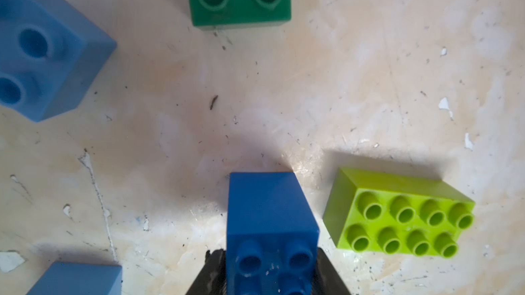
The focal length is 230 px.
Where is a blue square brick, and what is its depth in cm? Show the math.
Location: (272, 227)
Edges: (226, 242), (317, 242)
Apparent size = 317 - 226 = 91 px
Physical size: about 3.0 cm
Depth = focal length * physical size / apparent size = 230 * 3.0 / 91 = 7.6 cm
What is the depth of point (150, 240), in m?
0.112
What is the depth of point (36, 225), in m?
0.101
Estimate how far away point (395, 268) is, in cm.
14.3
